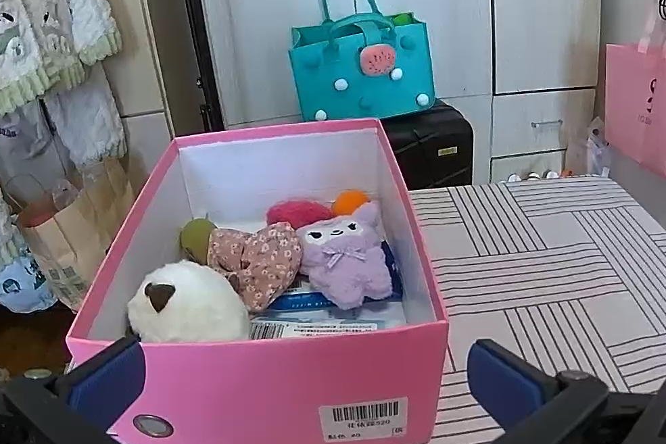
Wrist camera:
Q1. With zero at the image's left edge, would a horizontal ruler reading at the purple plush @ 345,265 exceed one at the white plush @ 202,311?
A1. Yes.

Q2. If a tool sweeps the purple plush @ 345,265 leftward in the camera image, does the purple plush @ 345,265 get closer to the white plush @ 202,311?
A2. Yes.

